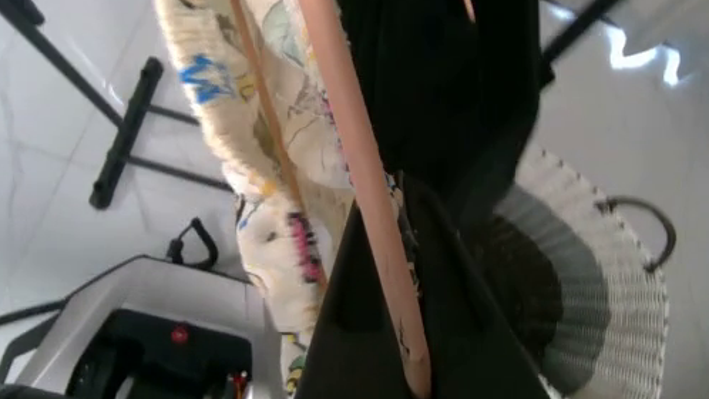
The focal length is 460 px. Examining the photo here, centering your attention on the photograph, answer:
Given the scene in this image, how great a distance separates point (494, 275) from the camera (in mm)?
1074

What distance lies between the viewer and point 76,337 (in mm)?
815

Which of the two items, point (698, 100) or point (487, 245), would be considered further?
point (698, 100)

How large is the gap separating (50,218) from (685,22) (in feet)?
5.830

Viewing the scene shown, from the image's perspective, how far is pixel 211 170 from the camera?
1.183 m

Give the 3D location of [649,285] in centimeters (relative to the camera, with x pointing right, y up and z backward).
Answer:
(52.3, -15.3, -81.1)

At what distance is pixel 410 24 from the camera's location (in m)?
0.365

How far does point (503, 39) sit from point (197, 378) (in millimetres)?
830

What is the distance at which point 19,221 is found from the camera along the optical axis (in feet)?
3.612

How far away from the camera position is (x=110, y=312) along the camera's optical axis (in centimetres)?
83.6

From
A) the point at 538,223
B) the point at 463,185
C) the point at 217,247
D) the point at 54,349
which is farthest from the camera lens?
the point at 217,247

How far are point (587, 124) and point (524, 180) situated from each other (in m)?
0.566

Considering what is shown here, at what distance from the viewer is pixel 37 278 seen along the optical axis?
3.533 feet

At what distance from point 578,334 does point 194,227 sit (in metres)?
0.912

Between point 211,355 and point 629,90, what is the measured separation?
4.507 feet

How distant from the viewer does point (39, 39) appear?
0.761 meters

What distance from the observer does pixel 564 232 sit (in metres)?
0.966

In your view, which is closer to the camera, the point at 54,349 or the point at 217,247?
the point at 54,349

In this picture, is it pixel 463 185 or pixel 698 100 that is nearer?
pixel 463 185

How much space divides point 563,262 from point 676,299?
51.3cm

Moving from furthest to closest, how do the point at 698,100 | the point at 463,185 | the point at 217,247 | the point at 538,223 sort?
the point at 698,100 > the point at 217,247 > the point at 538,223 > the point at 463,185

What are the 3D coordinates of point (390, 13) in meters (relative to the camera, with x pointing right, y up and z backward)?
(0.029, 0.150, -0.373)

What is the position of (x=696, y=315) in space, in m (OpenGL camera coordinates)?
(0.933, -0.316, -1.245)
